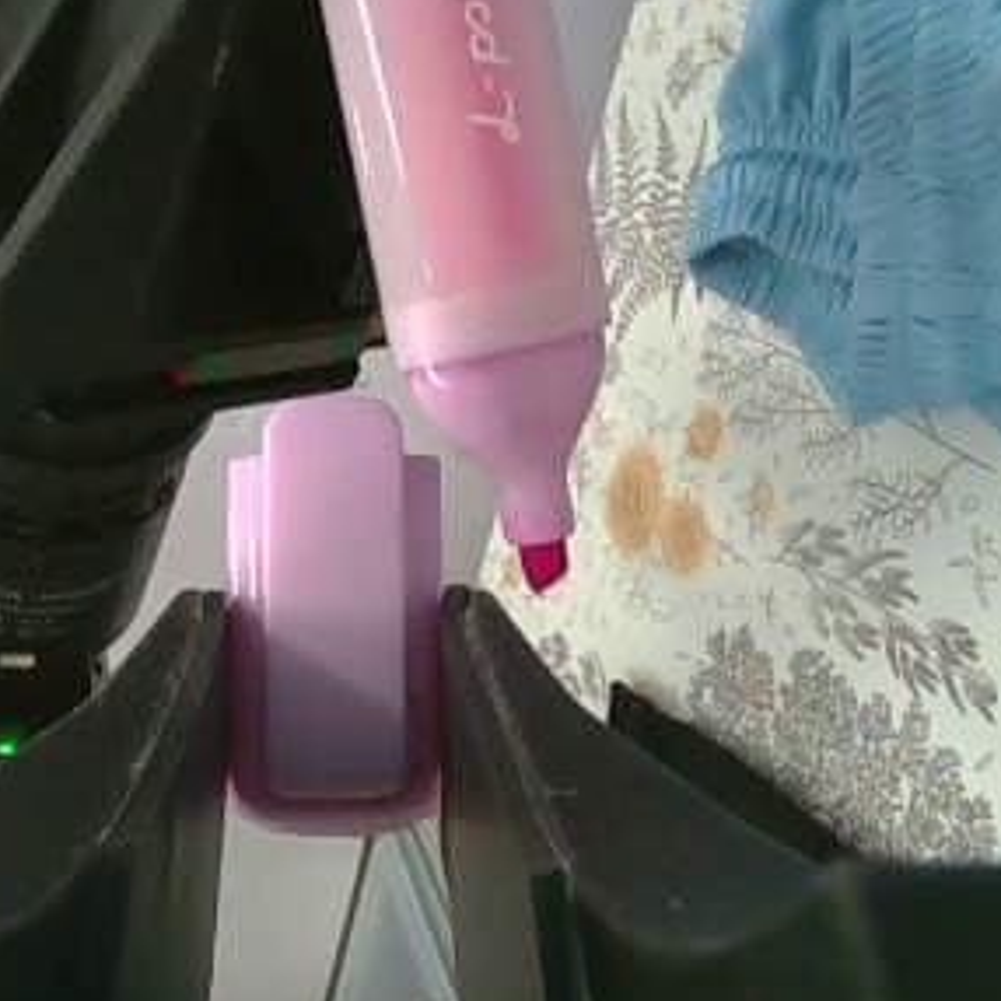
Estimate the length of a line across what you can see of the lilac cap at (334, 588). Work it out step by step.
True span ~ 4.4 cm
Endpoints: (334, 400), (334, 834)
Span in the image = 834 - 400 = 434 px
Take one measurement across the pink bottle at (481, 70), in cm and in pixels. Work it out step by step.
True span ~ 2.1 cm
Endpoints: (344, 98), (556, 56)
Span in the image = sqrt((556 - 344)**2 + (98 - 56)**2) = 216 px
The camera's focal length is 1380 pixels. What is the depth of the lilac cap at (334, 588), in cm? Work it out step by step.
Depth = focal length * true span / span in the image = 1380 * 4.4 / 434 = 14.0 cm
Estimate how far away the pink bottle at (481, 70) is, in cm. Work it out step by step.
Depth = focal length * true span / span in the image = 1380 * 2.1 / 216 = 13.4 cm
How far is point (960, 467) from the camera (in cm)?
37.4
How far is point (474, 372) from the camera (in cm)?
13.2
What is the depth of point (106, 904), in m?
0.070
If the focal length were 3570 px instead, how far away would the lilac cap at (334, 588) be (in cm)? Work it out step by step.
Depth = focal length * true span / span in the image = 3570 * 4.4 / 434 = 36.2 cm
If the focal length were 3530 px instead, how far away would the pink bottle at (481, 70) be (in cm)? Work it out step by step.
Depth = focal length * true span / span in the image = 3530 * 2.1 / 216 = 34.3 cm
